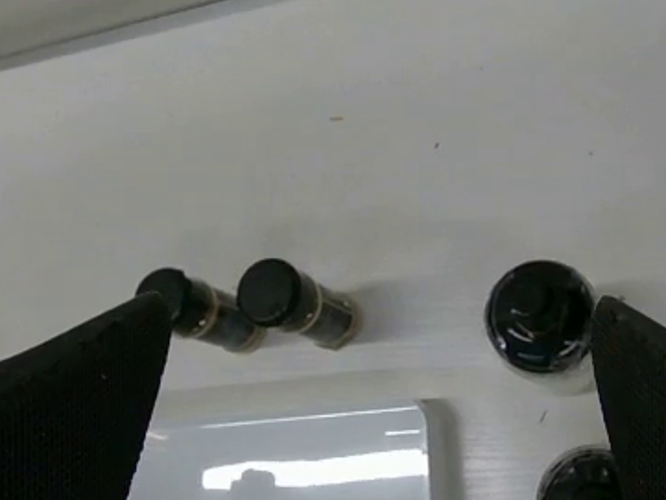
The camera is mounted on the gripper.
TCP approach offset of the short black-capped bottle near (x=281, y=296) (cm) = 15
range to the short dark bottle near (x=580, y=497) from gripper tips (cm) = 22
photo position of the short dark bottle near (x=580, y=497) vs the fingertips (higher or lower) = lower
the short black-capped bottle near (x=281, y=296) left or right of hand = left
